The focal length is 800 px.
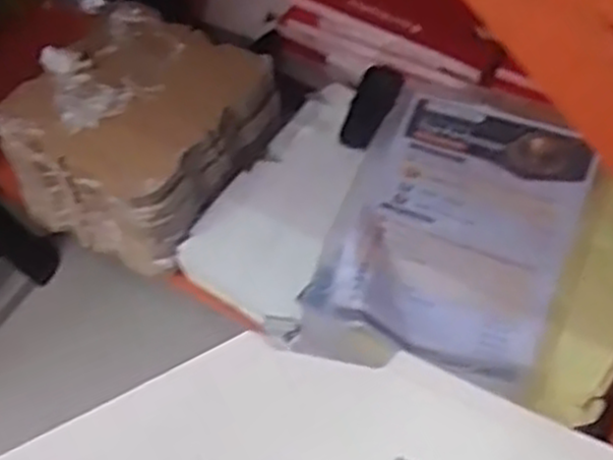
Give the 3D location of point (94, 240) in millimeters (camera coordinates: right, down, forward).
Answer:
(-260, 13, 995)

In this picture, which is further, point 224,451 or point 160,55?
point 160,55

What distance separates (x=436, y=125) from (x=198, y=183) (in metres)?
0.281

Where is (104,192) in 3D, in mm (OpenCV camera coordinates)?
(-225, -41, 904)

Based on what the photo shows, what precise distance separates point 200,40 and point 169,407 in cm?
65.9

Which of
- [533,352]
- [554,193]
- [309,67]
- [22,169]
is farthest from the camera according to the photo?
[309,67]

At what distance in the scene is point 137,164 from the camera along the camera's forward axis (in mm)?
999

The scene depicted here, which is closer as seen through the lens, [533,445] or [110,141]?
[533,445]

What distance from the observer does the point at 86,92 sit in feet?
3.258

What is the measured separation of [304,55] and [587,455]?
77.5 cm

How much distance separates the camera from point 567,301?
739mm

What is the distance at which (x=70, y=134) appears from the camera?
95.7cm

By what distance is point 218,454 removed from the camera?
0.405 meters

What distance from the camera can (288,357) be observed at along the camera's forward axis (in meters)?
0.427

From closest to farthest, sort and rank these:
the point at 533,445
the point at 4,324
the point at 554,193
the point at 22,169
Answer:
the point at 533,445 < the point at 554,193 < the point at 22,169 < the point at 4,324

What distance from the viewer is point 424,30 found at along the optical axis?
958 mm

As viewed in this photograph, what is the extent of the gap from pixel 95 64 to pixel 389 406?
0.699 m

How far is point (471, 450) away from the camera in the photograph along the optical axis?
15.75 inches

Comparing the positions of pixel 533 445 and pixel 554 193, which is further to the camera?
pixel 554 193

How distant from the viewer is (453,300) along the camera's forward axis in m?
0.751

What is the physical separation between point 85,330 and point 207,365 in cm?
90.6

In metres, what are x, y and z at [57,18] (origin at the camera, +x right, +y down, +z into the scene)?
(-0.365, -0.310, 1.192)

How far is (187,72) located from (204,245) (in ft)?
0.694
